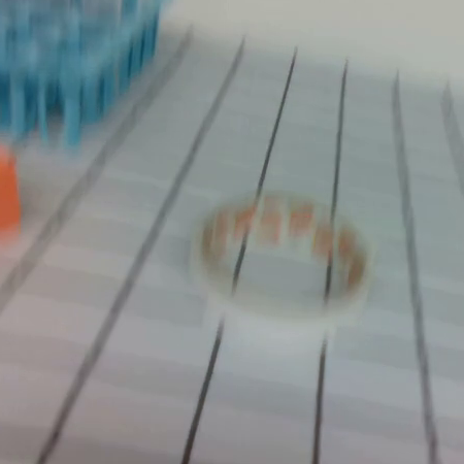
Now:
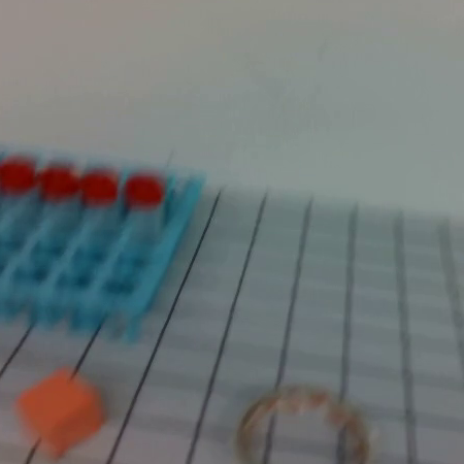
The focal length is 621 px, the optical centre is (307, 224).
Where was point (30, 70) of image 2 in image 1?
out of view
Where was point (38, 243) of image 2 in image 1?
out of view
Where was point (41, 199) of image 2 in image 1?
out of view
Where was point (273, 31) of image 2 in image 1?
out of view
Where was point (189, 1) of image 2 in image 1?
out of view
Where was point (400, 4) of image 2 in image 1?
out of view
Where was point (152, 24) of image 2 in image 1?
out of view
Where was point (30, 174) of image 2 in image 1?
out of view
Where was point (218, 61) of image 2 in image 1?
out of view
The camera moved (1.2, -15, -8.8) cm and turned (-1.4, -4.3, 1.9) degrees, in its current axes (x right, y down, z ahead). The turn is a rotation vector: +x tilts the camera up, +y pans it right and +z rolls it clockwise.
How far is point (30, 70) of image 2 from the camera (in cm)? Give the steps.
In image 1: out of view, so can't triangulate
Depth by eye: about 62.3 cm
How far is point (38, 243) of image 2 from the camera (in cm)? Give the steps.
In image 1: out of view, so can't triangulate
Depth by eye: about 53.2 cm
